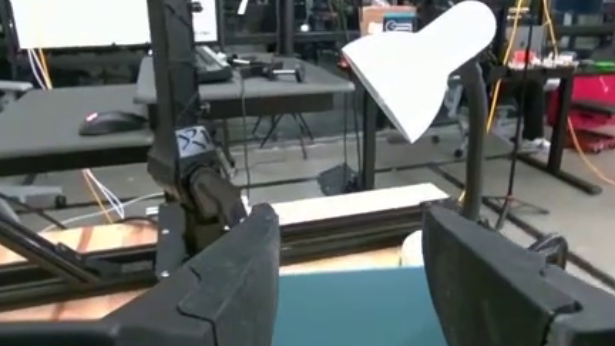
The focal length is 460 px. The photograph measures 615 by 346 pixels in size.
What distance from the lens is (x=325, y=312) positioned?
36.9cm

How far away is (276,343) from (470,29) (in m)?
0.36

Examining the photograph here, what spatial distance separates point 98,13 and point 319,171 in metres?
1.66

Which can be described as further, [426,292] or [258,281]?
[426,292]

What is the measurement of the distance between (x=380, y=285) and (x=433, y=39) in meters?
0.26

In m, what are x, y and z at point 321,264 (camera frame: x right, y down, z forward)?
(0.018, 0.115, 0.594)

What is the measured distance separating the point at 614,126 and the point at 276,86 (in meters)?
3.69

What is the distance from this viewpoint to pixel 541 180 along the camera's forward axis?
3.01 meters

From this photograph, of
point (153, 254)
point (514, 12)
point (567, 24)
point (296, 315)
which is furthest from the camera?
point (567, 24)

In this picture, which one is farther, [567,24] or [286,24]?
[567,24]

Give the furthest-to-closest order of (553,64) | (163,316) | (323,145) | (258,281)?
(323,145) → (553,64) → (258,281) → (163,316)

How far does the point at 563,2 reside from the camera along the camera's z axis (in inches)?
165.55

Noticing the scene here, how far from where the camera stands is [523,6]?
7.625 feet

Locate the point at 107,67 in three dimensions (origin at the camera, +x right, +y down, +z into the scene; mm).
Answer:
(-1324, -700, 3033)

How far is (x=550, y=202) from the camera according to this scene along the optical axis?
2693 millimetres

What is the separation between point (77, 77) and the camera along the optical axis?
300.6cm

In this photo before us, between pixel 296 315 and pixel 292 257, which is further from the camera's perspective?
pixel 292 257

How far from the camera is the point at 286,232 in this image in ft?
2.11

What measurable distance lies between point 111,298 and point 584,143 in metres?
3.77

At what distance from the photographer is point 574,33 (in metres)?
4.37

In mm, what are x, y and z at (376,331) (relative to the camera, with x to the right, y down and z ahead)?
(57, 129, 387)

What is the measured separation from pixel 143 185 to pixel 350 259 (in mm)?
2414

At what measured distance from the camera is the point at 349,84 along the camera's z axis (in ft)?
3.33
